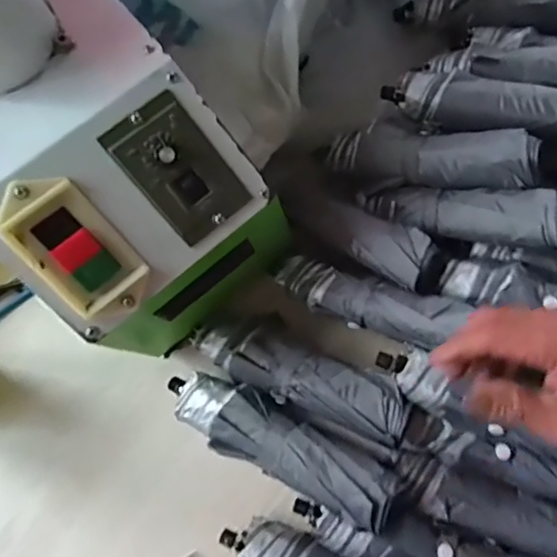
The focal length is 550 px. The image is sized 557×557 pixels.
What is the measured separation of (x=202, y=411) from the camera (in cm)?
53.1

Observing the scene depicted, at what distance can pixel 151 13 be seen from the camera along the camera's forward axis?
47.0 centimetres

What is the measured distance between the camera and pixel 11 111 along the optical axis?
393mm

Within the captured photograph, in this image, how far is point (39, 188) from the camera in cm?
38.6

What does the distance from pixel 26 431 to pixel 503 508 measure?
0.450 meters

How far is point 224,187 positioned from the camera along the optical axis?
1.349 feet

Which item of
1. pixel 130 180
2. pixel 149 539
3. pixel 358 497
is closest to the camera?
pixel 130 180

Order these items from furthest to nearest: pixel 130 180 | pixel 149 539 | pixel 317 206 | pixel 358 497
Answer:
pixel 149 539
pixel 317 206
pixel 358 497
pixel 130 180

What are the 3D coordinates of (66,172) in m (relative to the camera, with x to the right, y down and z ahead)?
(-0.139, -0.075, 0.389)

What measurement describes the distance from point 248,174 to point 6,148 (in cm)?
16.0

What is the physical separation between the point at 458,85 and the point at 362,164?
0.385ft

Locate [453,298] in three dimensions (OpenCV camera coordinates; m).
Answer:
(0.155, 0.015, 0.472)

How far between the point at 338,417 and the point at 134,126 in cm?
28.5

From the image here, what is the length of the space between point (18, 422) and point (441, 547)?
41.3cm

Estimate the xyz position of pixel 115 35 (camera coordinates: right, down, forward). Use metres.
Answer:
(-0.112, -0.174, 0.391)

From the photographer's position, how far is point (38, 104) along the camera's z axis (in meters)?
0.391

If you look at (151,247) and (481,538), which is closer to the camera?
(151,247)

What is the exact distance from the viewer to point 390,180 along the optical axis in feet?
1.686

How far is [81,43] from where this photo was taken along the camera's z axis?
394mm

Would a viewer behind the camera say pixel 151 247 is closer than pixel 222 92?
Yes

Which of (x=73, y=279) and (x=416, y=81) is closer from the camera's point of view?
(x=73, y=279)

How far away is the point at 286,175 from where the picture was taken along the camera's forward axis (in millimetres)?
564

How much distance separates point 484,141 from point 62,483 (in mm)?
508
